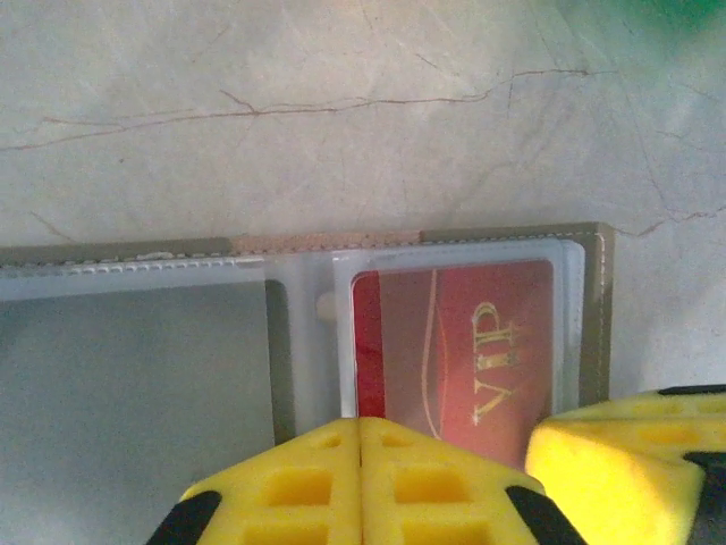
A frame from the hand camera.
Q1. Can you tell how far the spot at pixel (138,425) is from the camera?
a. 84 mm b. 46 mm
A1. a

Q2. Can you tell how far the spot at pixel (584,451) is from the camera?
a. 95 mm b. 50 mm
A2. a

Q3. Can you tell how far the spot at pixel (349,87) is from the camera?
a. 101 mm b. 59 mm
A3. a

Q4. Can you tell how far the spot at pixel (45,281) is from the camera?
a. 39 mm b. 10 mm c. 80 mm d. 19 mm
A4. c

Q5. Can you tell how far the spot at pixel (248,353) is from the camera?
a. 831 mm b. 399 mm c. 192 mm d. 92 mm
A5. d

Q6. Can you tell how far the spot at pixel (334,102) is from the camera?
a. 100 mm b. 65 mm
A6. a

